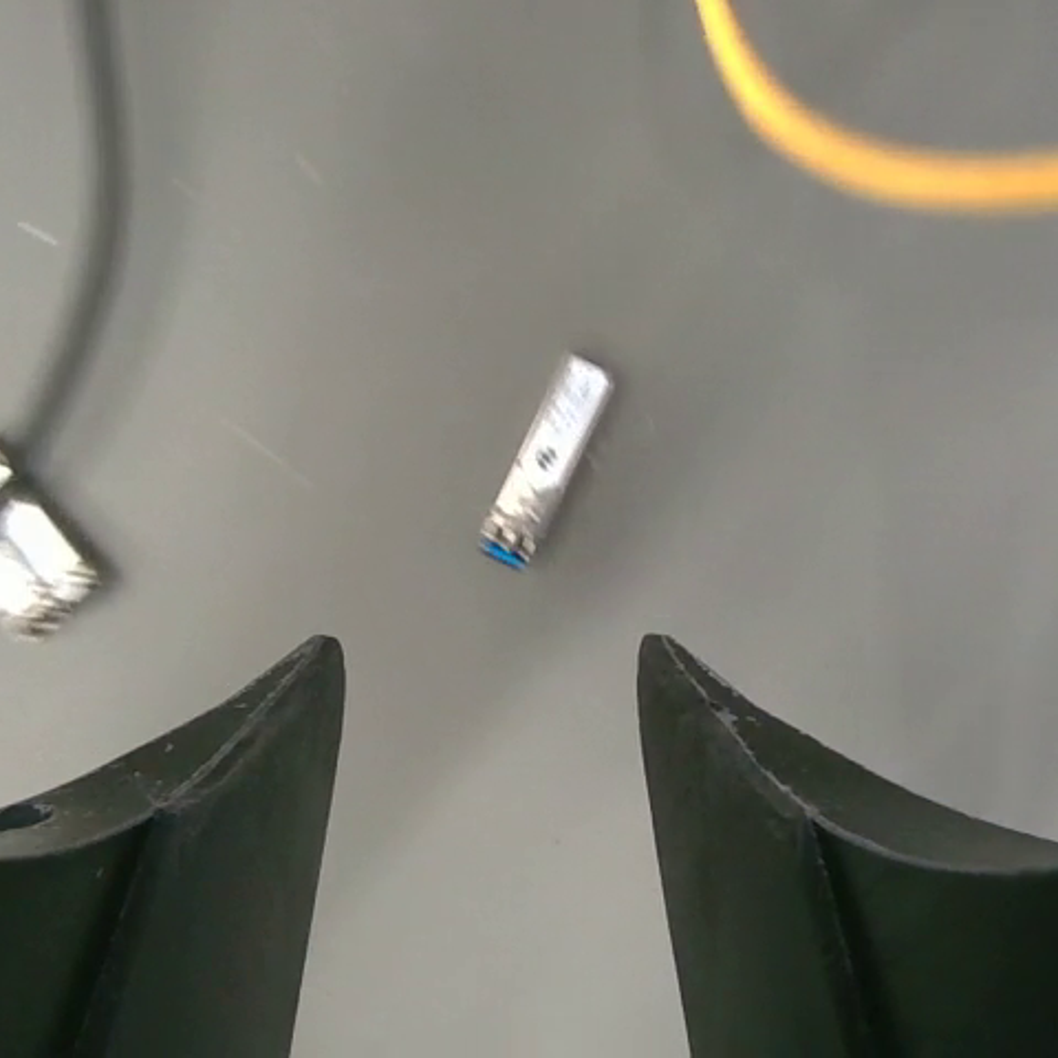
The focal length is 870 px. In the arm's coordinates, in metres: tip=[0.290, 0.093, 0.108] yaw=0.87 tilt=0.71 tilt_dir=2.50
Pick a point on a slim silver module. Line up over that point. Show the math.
Slim silver module: pixel (578, 397)
Spot straight below the gripper: (510, 553)
Gap right in the image ≈ 0.019 m
Gap up in the image ≈ 0.043 m
Image right, in the arm's axes = (cos(yaw), sin(yaw)) = (cos(0.87), sin(0.87)) = (0.645, 0.764)
Image up, in the arm's axes = (-sin(yaw), cos(yaw)) = (-0.764, 0.645)
Move = gap right × image right + gap up × image up = 0.019 × (0.645, 0.764) + 0.043 × (-0.764, 0.645) = (-0.021, 0.042) m
Goal = tip + move = (0.290, 0.093) + (-0.021, 0.042) = (0.269, 0.135) m
Distance to move = √((-0.021)² + 0.042²) = 0.047 m
Lined up already (within 0.02 m)? 0.047 ≥ 0.02, so no
